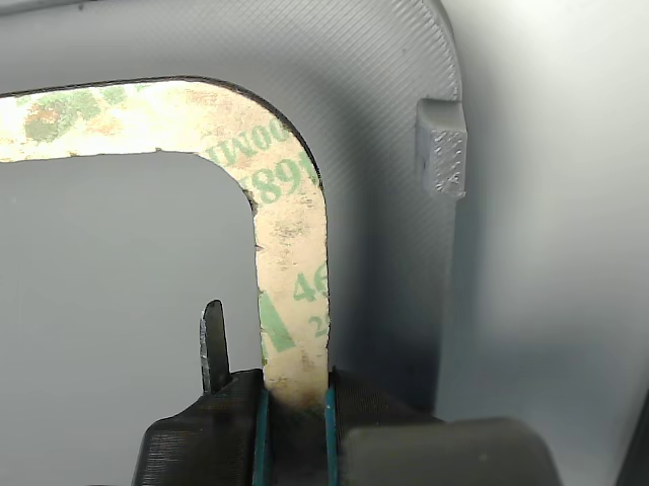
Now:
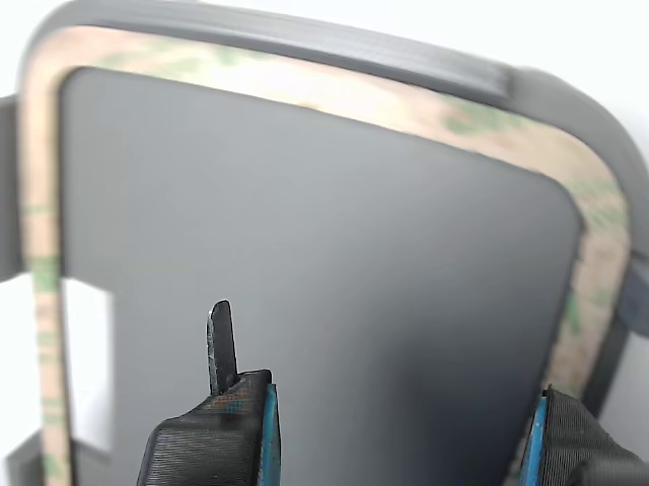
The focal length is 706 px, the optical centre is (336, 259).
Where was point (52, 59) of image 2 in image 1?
out of view
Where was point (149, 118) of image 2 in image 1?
out of view
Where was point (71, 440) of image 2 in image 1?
out of view
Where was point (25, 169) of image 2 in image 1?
out of view
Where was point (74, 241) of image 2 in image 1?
out of view
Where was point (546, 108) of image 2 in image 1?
out of view
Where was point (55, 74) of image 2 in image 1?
out of view
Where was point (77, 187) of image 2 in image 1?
out of view
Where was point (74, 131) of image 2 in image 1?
out of view
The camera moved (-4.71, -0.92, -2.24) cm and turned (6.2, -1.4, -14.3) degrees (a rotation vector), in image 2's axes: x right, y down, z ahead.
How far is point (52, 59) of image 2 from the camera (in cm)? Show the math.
Match in image 1: out of view, so can't triangulate
Depth by eye ≈ 16.9 cm
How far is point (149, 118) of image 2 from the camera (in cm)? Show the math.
Match in image 1: out of view, so can't triangulate
Depth by eye ≈ 17.5 cm
